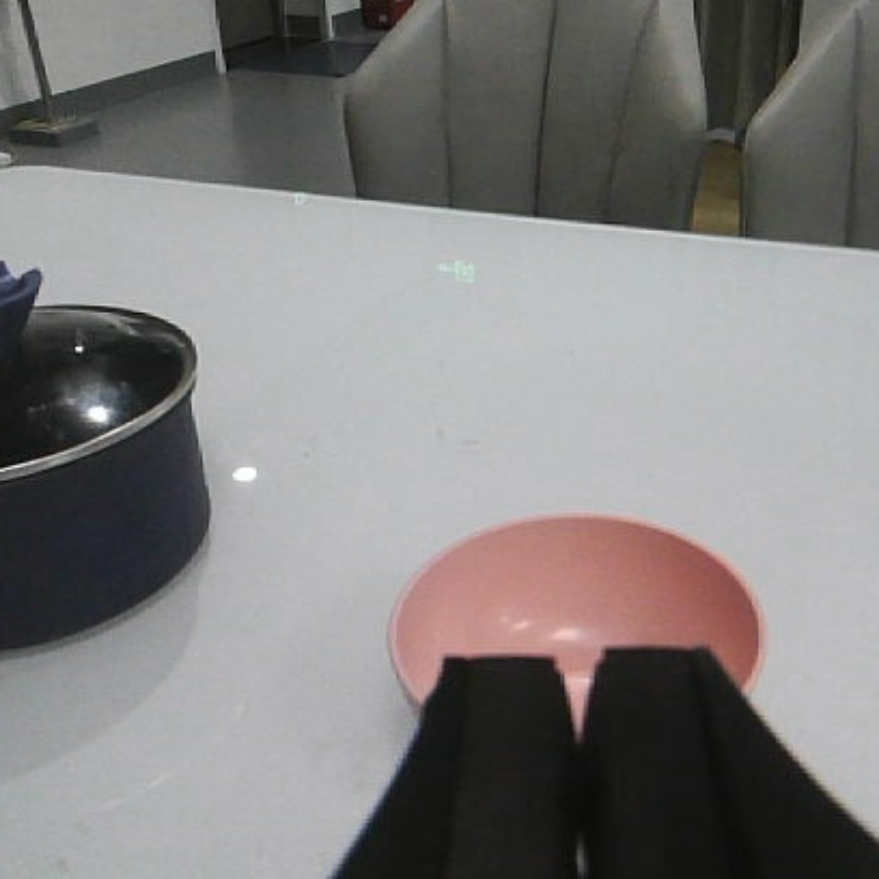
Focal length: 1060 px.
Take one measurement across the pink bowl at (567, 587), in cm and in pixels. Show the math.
Actual size ≈ 13.1 cm
Edge pixels: (393, 619), (759, 619)
Size in pixels = 759 − 393 = 366 px
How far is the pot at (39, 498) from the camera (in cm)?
44.9
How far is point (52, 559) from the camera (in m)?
0.434
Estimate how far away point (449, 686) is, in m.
0.111
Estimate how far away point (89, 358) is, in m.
0.486
